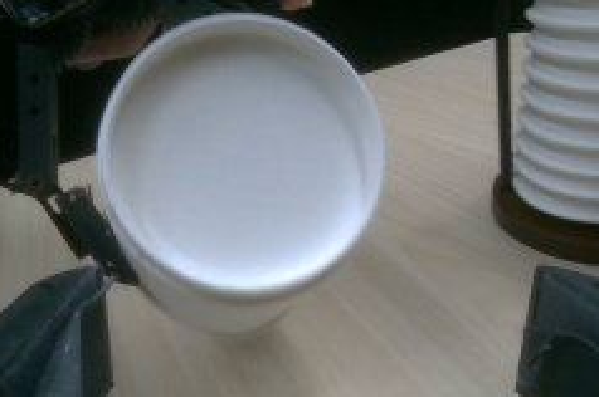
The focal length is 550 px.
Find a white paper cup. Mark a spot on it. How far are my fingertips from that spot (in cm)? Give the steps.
Where the fingertips would meet: at (309, 291), depth ~ 11.2 cm
White paper cup: at (242, 144), depth ~ 11.6 cm
Ahead = object depth - fingertip depth = 11.6 - 11.2 = 0.4 cm
Right of the fingertips ~ -1.4 cm
Down from the fingertips ~ -3.1 cm
Total distance = sqrt(ahead**2 + right**2 + down**2) = sqrt(0.4**2 + (-1.4)**2 + (-3.1)**2) = 3.4 cm
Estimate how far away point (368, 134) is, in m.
0.119
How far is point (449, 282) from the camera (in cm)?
25.9
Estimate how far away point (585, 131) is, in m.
0.236
